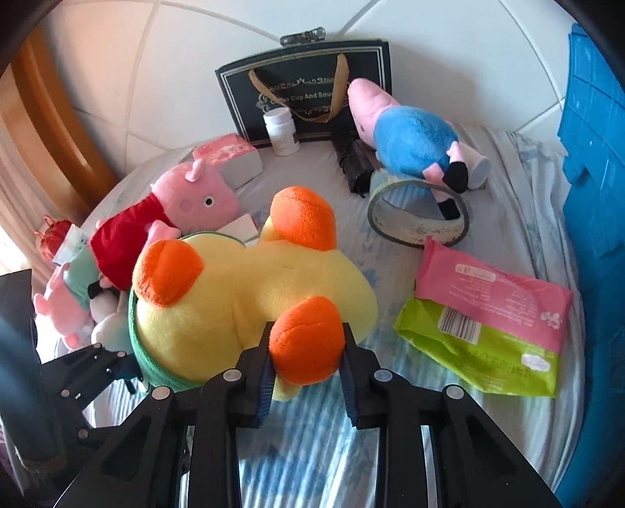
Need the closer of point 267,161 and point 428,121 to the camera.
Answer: It's point 428,121.
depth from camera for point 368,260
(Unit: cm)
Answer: Around 21.7 centimetres.
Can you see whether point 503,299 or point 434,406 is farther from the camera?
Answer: Point 503,299.
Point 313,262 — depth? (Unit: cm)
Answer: Somewhere near 12.6 centimetres.
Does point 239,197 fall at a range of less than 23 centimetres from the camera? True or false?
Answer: false
